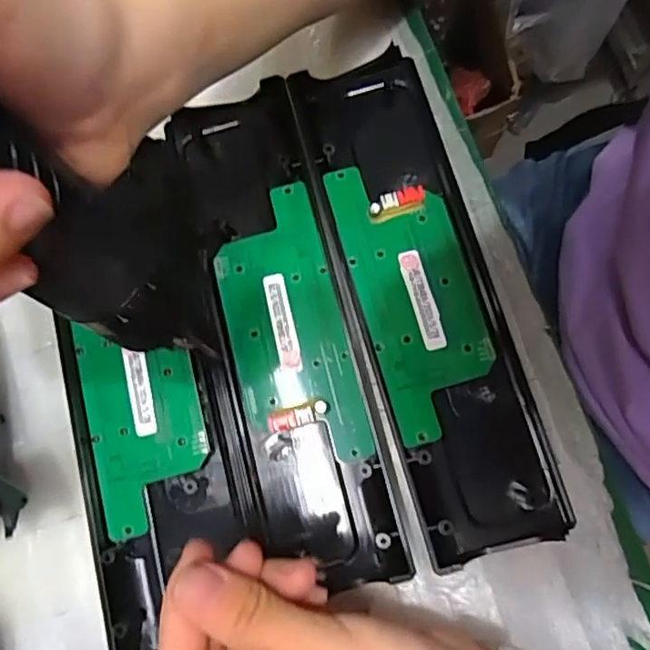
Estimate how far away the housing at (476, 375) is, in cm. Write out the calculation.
Edge pixels: (339, 77), (504, 548)
Real span ≈ 24.2 cm
Apparent span = √((504 − 339)² + (548 − 77)²) = 499 px
Focal length ≈ 580 px
Depth = focal length × real span / apparent span = 580 × 24.2 / 499 = 28.1 cm
